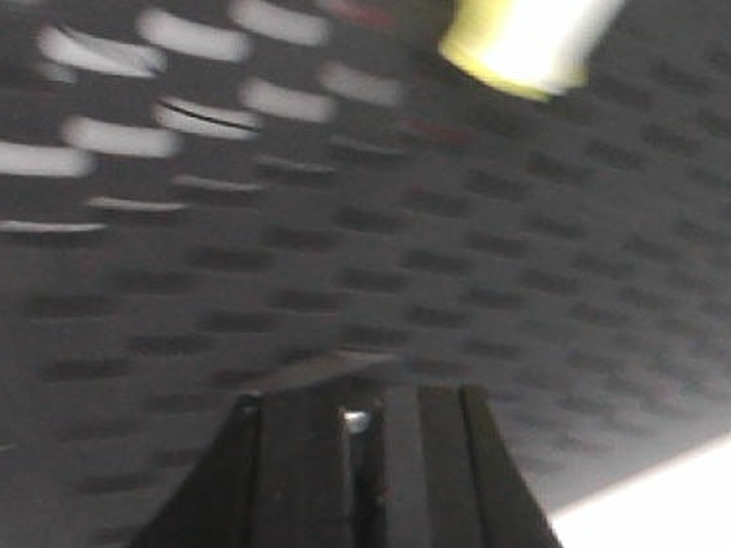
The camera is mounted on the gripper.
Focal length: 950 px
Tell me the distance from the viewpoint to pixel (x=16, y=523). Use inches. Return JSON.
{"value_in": 9.8}
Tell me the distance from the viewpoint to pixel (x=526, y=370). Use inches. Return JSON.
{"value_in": 9.9}
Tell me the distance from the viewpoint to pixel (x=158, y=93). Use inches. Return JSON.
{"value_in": 6.8}
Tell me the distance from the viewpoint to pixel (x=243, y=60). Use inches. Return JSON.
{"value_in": 7.0}
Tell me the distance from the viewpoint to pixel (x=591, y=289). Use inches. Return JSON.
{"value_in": 9.7}
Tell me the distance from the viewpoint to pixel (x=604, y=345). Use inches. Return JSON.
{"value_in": 10.3}
